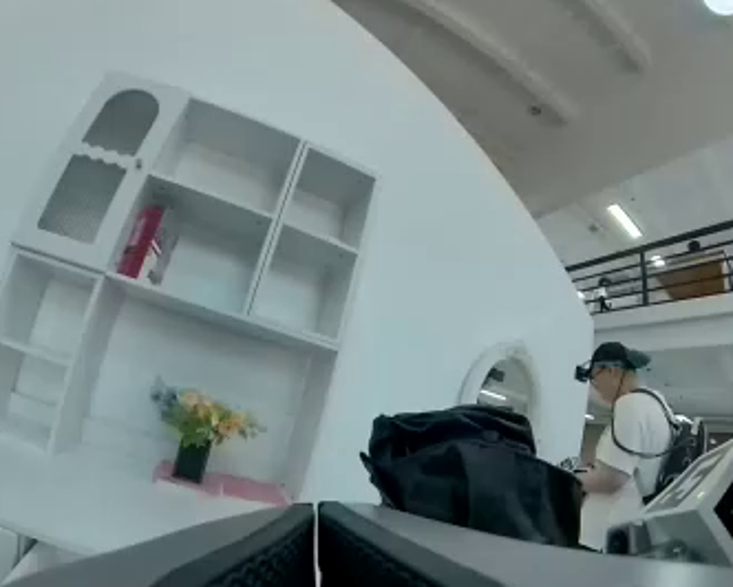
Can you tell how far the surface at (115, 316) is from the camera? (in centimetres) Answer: About 89.1 cm.
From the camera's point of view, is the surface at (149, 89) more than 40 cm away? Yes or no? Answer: Yes.
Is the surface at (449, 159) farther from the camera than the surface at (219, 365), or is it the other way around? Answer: The surface at (449, 159).
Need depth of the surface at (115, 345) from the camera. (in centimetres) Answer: About 87.9 cm.
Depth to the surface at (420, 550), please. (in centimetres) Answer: About 6.7 cm.
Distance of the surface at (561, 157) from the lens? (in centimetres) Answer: About 517.6 cm.
